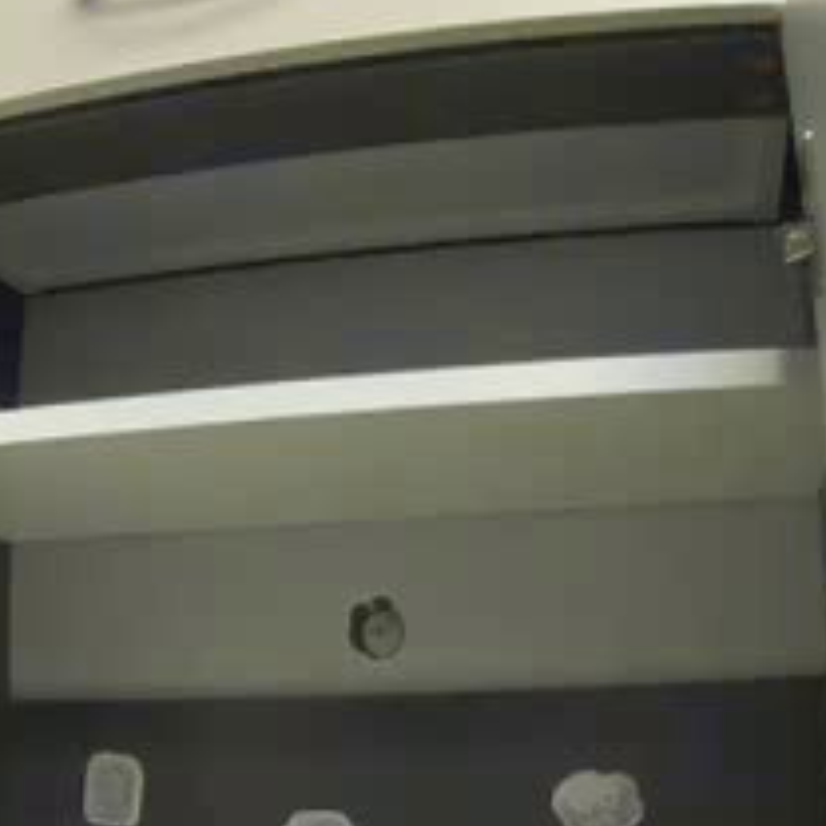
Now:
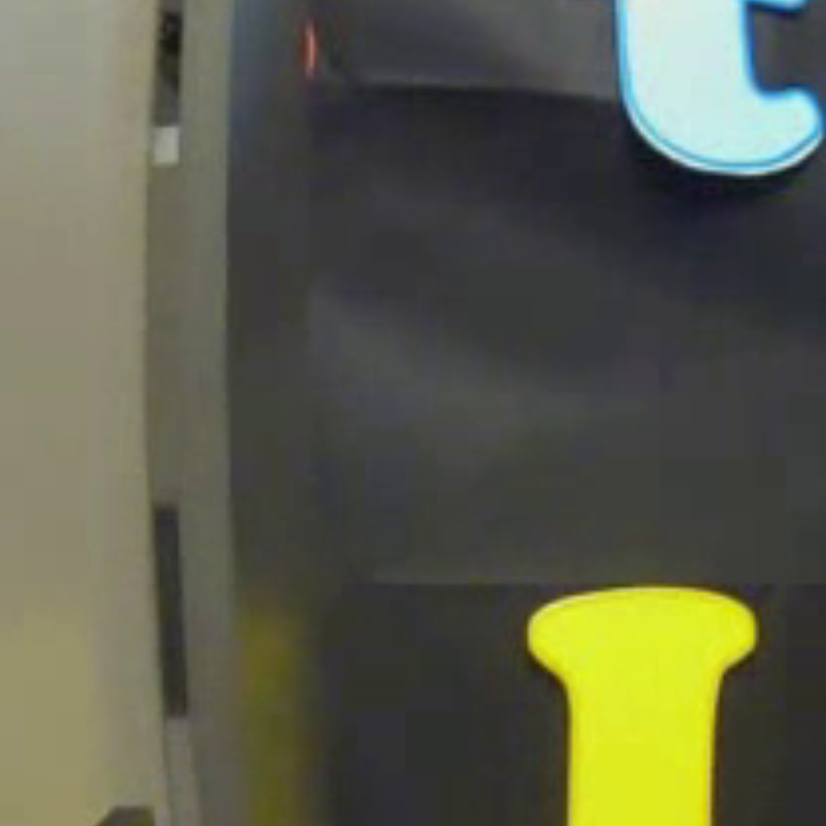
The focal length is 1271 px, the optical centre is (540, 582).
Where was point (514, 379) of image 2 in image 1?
out of view
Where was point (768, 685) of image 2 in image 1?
out of view
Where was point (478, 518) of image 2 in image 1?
out of view
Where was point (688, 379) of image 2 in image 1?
out of view
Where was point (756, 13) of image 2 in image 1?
out of view
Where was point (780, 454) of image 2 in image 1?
out of view
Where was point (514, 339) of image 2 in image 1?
out of view
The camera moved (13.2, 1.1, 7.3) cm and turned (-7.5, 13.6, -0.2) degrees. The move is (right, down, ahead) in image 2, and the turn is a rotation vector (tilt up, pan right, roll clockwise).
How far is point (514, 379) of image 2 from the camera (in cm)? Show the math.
Same point in image 1: out of view, so can't triangulate
Depth by eye ≈ 87.7 cm
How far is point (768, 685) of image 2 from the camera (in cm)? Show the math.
Same point in image 1: out of view, so can't triangulate
Depth by eye ≈ 91.2 cm
